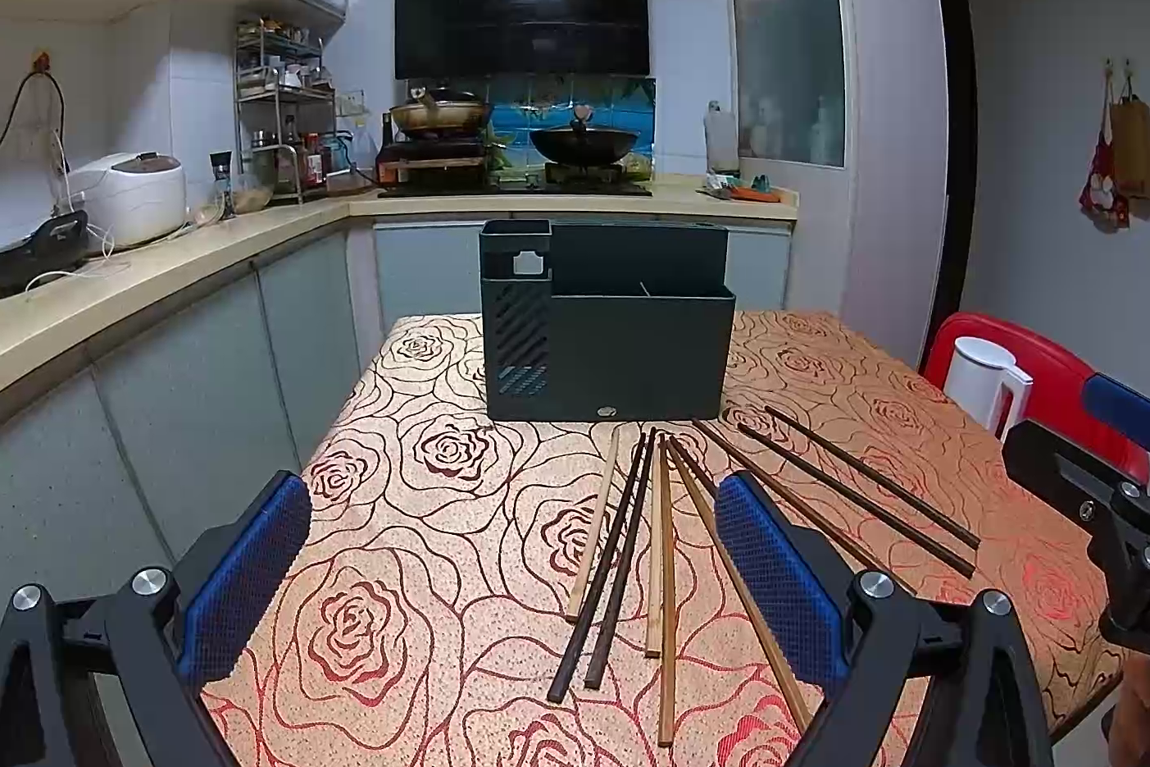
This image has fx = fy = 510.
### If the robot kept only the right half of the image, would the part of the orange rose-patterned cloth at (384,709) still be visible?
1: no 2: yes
1

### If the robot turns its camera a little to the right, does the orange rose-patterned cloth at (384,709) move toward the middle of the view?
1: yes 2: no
2

